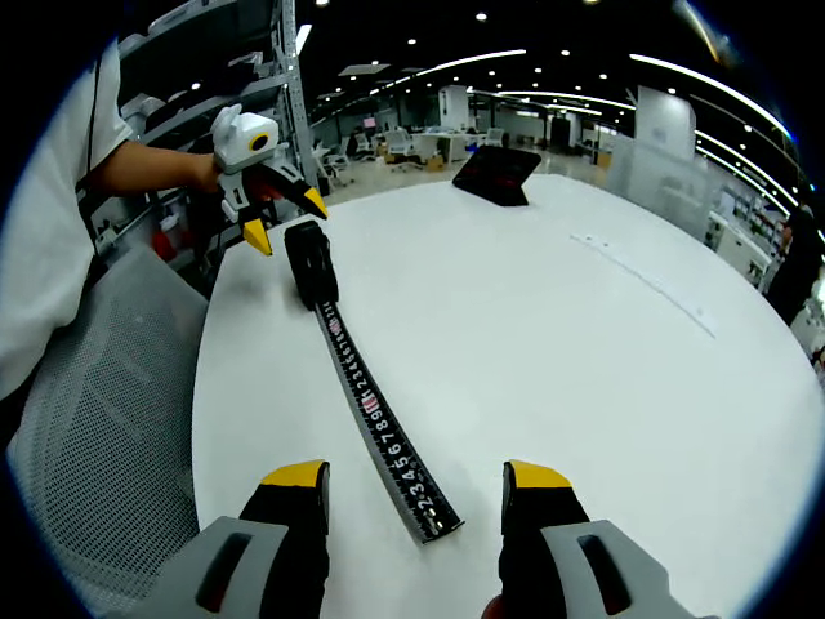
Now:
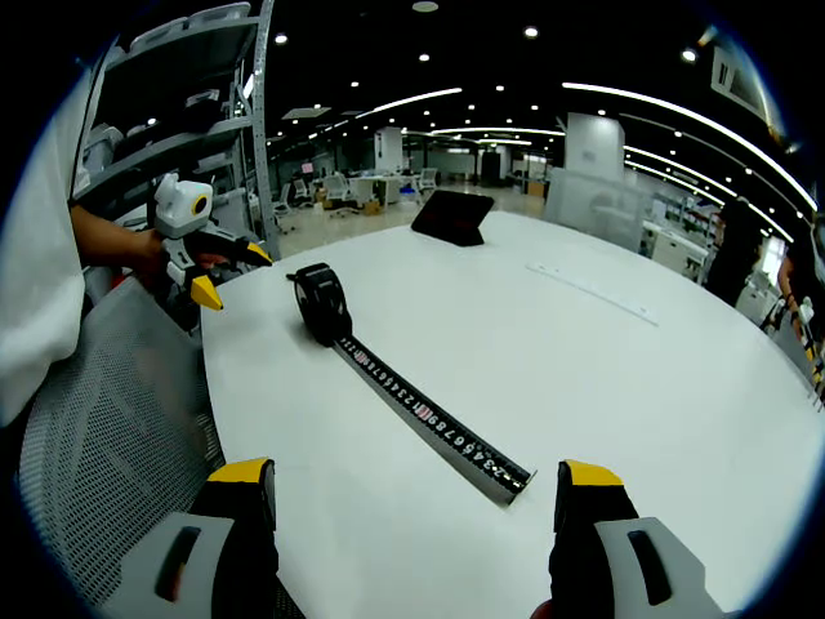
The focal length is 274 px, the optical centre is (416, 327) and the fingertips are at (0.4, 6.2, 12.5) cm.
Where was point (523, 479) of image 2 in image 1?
[449, 524]
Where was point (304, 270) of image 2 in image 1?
[297, 226]
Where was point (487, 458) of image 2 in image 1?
[418, 481]
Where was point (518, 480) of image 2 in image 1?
[444, 521]
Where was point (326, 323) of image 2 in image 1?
[310, 285]
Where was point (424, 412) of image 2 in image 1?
[371, 403]
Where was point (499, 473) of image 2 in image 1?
[424, 505]
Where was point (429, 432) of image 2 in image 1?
[367, 430]
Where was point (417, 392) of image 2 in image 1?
[369, 377]
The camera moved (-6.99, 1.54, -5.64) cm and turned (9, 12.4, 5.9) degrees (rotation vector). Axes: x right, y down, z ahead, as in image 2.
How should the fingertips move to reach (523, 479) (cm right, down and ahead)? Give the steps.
Same point in image 1: (449, 524)
Lens distortion: large, but it mostly cancels out here
With the camera's turn undone = (449, 524) rotated by (-9, -12.4, -5.9) degrees = (415, 593)
Shift in y = 593 − 479 = 114 px
Pixels from centre = 593 − 327 = 266 px
Depth = (focal length × move down − pixels from centre × move ahead) / shift = (274 × 1.54 − 266 × (-5.64)) / 114 = (421.96 − (-1500.24)) / 114 = 1922.2 / 114 = 16.9 cm
Right of the camera ≈ 7.9 cm
Down from the camera ≈ 11.4 cm
From the fingertips = (right, down, depth) − fingertips = (7.9, 11.4, 16.9) − (0.4, 6.2, 12.5) = (7.5, 5.2, 4.4) cm
Between the fingers? no
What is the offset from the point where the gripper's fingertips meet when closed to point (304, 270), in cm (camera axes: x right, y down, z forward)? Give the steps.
Same point in image 1: (297, 226)
Lens distortion: too large to triangulate
Depth by eye ≈ 29.3 cm
Right of the camera ≈ -12.9 cm
Down from the camera ≈ -6.6 cm
From the fingertips = (right, down, depth) − fingertips = (-12.9, -6.6, 29.3) − (0.4, 6.2, 12.5) = (-13.3, -12.8, 16.8) cm
Between the fingers? no
